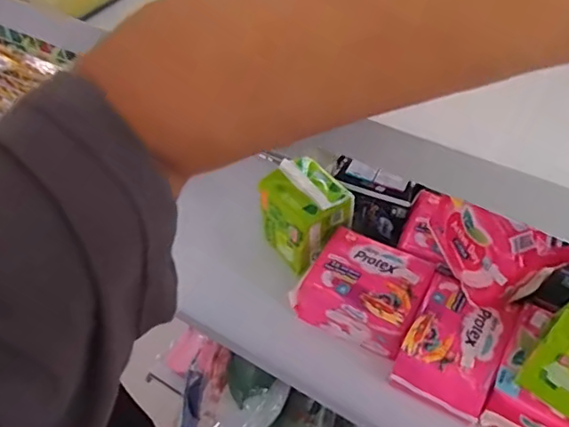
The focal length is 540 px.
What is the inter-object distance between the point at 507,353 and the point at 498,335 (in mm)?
21

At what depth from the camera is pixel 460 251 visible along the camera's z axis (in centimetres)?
58.6

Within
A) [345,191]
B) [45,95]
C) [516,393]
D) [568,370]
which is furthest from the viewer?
[345,191]

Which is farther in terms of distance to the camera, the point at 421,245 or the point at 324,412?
the point at 324,412

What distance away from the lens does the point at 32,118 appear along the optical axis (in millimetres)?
221

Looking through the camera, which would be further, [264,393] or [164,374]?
[164,374]

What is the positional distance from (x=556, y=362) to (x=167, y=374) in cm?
76.4

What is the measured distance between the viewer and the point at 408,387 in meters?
0.57

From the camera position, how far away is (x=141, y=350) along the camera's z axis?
101.5 centimetres

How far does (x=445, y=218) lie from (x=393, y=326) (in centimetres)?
13.3

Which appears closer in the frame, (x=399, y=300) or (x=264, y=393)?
(x=399, y=300)

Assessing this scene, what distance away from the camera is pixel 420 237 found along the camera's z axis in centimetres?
63.7

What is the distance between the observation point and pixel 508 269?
52.3 cm

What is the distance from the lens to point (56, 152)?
0.22 meters

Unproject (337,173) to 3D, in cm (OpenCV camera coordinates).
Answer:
(6.9, -5.2, 70.4)

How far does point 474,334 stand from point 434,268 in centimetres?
9.1

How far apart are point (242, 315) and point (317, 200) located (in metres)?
0.40

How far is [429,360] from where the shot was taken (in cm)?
54.5

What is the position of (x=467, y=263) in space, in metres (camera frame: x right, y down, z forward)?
(0.197, 0.054, 0.579)

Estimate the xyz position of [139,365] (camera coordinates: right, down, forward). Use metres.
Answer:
(-0.279, 0.291, 1.032)

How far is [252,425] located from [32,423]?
0.61 m

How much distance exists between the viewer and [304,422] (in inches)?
31.23

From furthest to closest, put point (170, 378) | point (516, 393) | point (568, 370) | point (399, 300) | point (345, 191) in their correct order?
point (170, 378)
point (345, 191)
point (399, 300)
point (516, 393)
point (568, 370)
